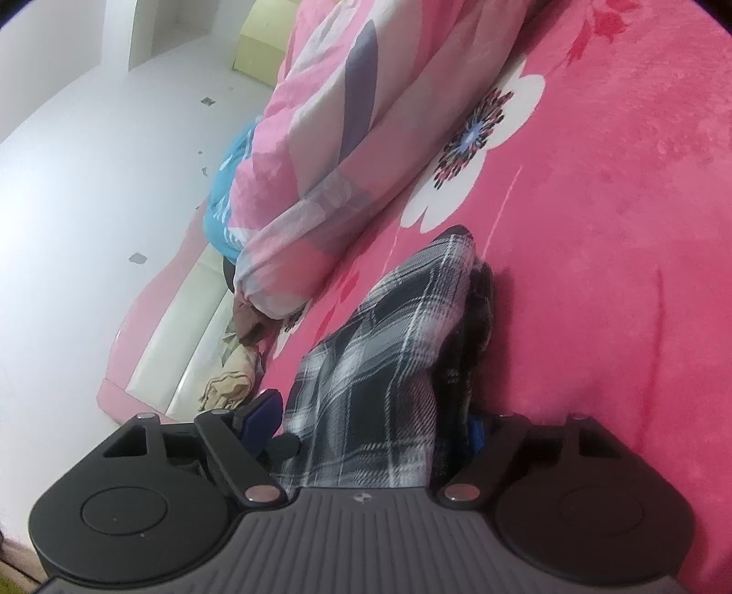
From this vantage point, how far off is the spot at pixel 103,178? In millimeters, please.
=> 1271 mm
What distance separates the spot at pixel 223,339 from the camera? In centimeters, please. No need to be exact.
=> 127 cm
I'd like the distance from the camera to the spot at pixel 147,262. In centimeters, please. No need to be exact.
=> 130 cm
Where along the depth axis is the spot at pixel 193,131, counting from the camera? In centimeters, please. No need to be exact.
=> 161 cm
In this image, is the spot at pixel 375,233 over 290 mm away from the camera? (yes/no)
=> yes
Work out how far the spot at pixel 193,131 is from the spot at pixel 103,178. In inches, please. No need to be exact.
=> 24 in
